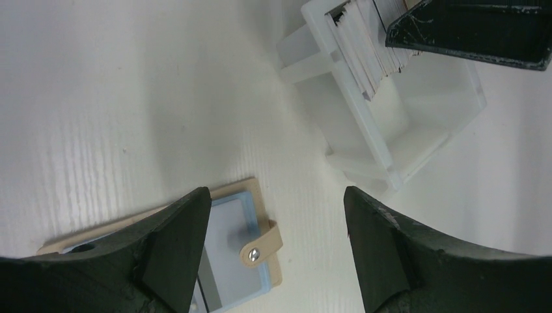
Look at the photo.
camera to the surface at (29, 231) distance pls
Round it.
18cm.
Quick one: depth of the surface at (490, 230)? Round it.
39cm.
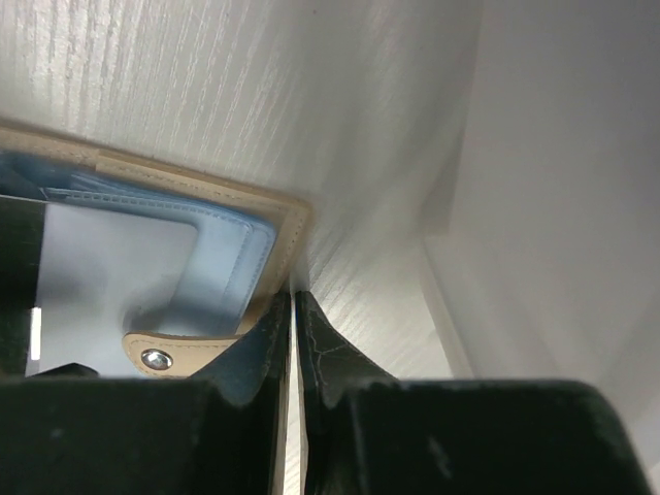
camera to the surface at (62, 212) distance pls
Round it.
10cm.
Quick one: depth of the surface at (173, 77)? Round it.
9cm.
